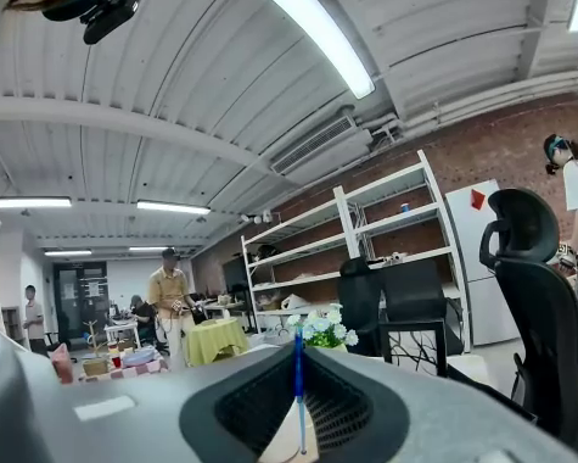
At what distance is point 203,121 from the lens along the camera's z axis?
73.85 inches

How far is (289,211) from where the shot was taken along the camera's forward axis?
341.3cm

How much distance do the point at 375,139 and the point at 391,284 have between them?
6.303 feet

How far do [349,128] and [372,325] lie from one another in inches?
81.82

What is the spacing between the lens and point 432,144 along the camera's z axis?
75.93 inches

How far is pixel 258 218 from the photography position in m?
3.13

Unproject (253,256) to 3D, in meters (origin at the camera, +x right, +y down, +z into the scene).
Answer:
(-0.625, 0.431, 3.195)

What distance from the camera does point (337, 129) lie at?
2.05m

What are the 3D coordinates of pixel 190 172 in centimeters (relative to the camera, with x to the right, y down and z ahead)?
(-150.9, -93.0, 266.1)

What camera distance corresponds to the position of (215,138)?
2.14 meters

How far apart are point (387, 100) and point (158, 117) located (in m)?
2.58

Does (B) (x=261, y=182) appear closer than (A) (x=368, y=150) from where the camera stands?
No

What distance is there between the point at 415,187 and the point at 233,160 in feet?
7.72

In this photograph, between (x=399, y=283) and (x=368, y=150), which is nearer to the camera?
(x=399, y=283)

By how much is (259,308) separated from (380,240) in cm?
220.8

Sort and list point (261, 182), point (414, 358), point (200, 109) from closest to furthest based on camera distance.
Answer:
point (414, 358), point (200, 109), point (261, 182)

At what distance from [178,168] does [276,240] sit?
200.9cm

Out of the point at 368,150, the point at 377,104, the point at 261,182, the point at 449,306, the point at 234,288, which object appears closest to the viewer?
the point at 449,306

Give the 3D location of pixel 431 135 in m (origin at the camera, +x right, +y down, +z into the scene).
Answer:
(1.832, -1.330, 1.936)

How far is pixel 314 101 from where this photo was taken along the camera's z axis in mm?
1897

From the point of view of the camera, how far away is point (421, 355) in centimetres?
21.8

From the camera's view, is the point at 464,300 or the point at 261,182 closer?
the point at 464,300

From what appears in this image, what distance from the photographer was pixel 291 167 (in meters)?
2.64
